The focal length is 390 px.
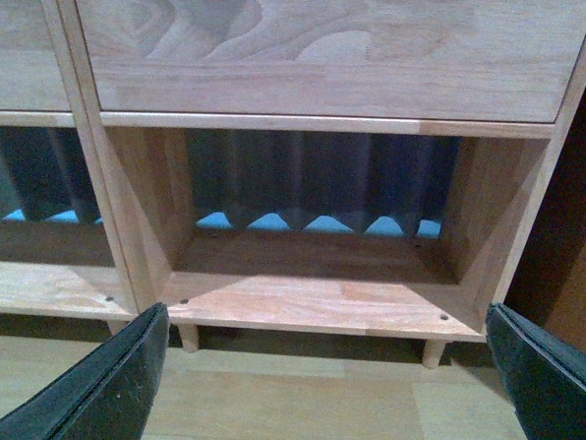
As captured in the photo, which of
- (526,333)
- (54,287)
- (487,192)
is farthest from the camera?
(54,287)

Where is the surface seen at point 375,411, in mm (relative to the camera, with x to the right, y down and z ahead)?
(147, 343, 687)

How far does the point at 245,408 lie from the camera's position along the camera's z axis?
2.292 feet

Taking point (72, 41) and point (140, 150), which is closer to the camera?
point (72, 41)

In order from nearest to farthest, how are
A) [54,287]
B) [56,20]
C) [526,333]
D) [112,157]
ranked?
[526,333] → [56,20] → [112,157] → [54,287]

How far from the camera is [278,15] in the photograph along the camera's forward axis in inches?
16.27

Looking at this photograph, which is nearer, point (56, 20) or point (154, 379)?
point (154, 379)

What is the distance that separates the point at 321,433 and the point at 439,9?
0.64m

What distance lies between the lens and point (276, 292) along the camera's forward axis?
2.390 ft

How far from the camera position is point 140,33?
1.431 ft

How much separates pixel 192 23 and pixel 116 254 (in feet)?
1.14

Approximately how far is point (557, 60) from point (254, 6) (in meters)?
0.33

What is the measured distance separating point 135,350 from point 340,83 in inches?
16.18

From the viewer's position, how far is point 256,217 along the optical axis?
90.4cm

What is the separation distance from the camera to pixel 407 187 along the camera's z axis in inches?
32.91

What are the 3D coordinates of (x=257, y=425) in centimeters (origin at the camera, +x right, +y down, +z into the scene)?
(-6.2, 35.6, 66.5)

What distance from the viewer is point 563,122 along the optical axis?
0.45 m

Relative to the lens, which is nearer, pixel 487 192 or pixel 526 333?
pixel 526 333

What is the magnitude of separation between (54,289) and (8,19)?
1.582 ft

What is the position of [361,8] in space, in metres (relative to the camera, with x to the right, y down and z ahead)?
(0.070, -0.217, 0.405)

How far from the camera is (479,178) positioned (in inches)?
24.86

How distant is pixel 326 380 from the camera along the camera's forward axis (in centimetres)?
75.0

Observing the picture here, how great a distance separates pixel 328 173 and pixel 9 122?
56.1cm
